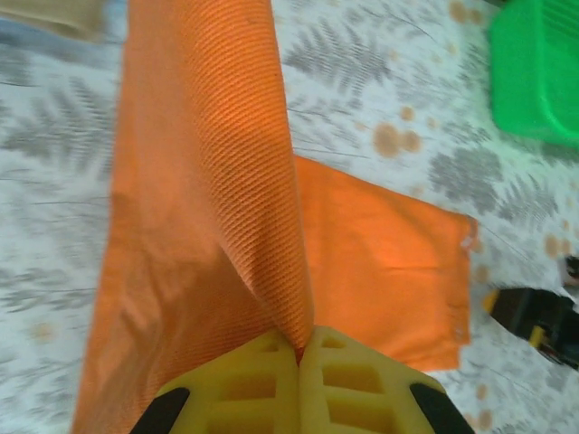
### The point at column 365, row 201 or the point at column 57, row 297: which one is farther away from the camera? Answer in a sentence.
The point at column 365, row 201 is farther.

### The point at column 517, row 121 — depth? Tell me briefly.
Approximately 51 cm.

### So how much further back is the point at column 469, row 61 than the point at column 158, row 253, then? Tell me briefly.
Estimated 25 cm.

